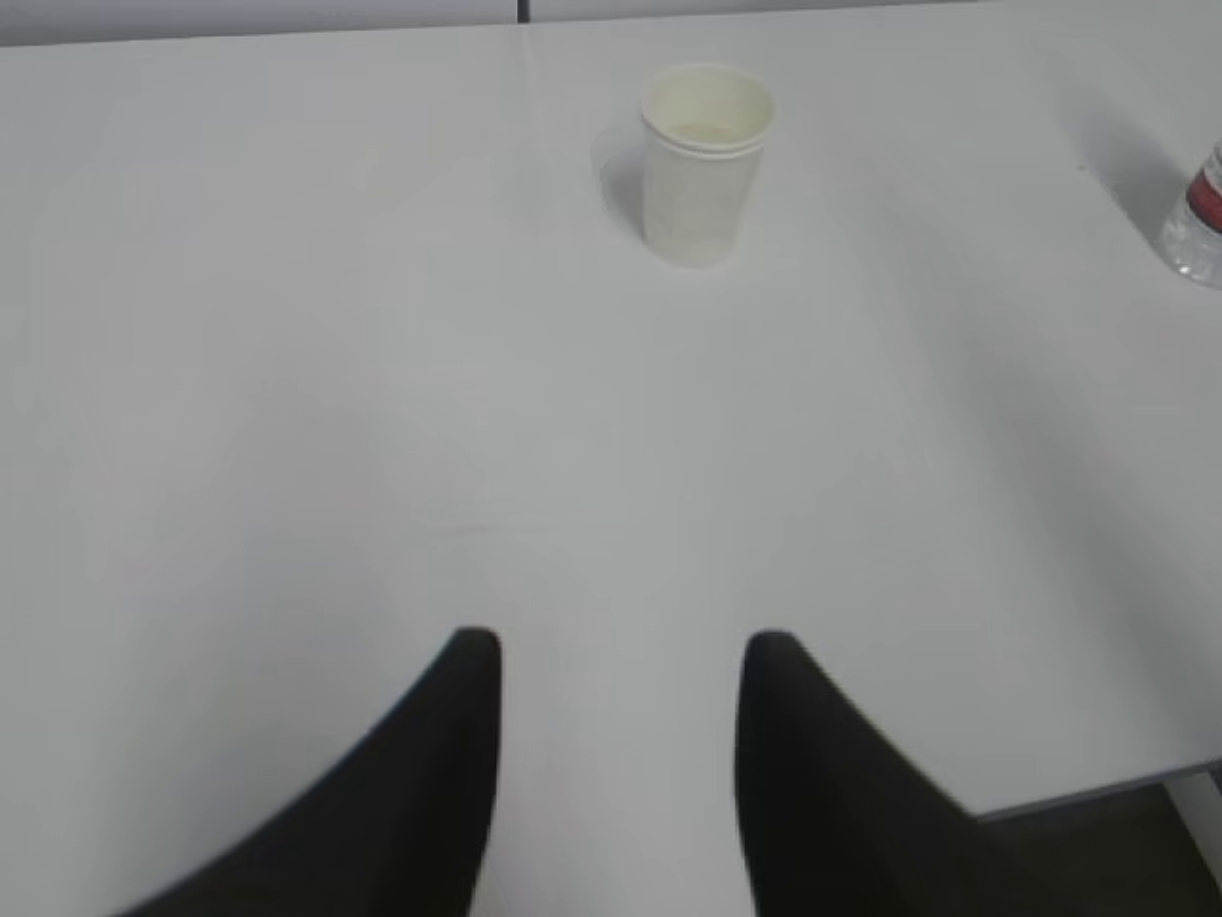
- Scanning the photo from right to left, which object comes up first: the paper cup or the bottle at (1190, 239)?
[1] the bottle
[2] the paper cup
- [1] the bottle
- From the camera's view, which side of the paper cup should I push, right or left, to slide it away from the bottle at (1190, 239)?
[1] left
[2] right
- [2] right
